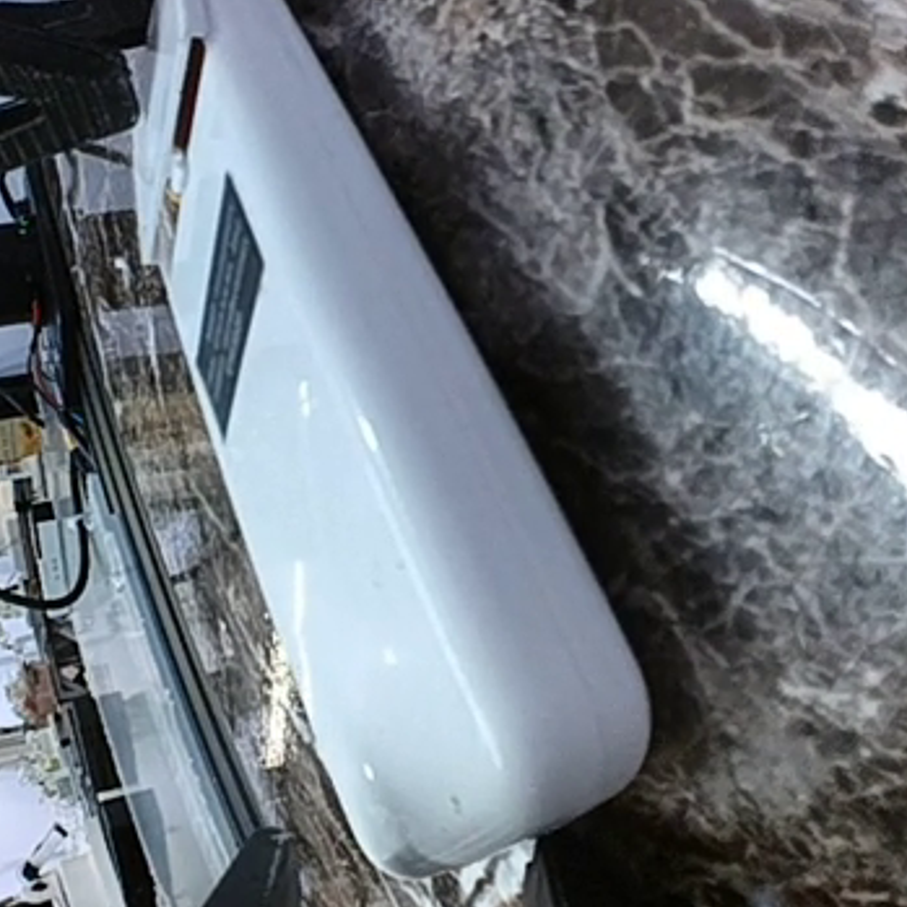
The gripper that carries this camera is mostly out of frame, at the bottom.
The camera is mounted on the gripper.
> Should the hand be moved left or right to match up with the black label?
Left.
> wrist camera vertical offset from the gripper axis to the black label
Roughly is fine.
Up: 58 millimeters.
